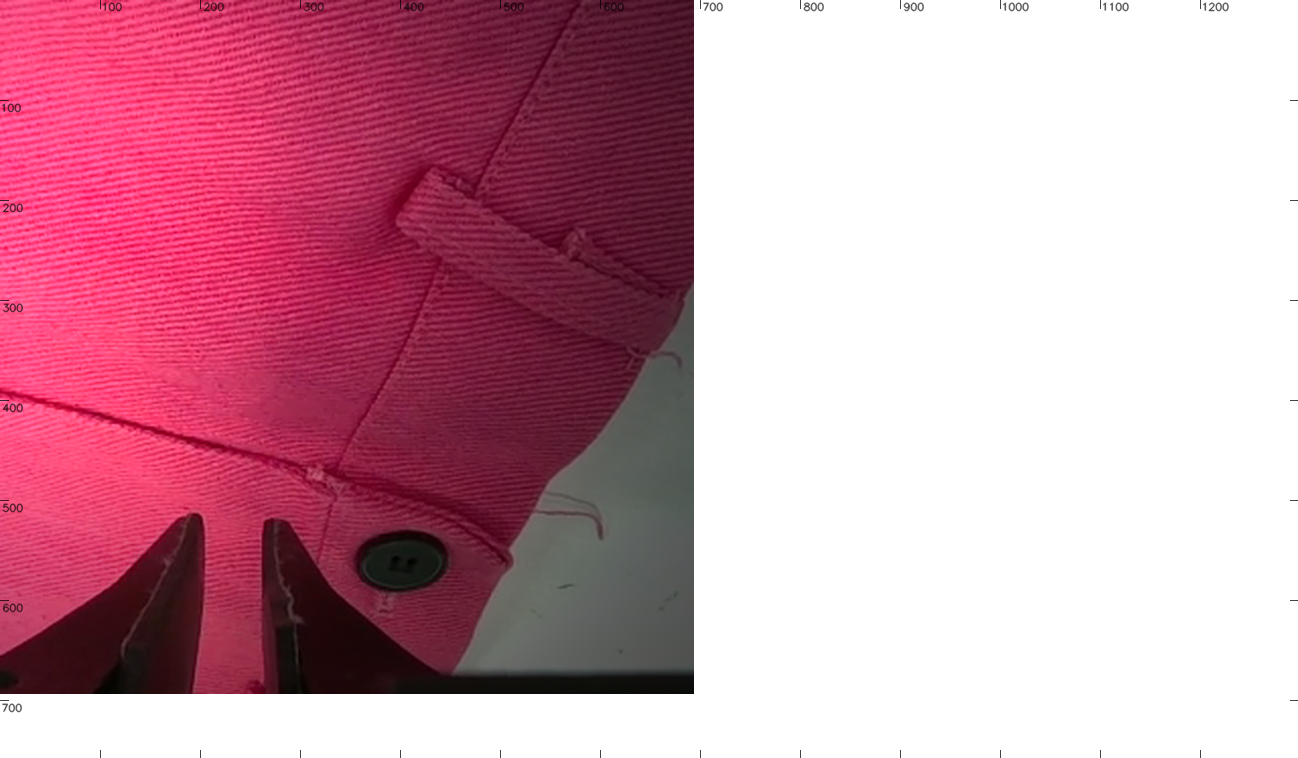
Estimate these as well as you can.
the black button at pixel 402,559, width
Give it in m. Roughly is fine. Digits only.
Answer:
0.02
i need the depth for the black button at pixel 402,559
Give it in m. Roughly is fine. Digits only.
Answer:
0.18
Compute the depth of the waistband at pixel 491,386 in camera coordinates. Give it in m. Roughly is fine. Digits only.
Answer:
0.16
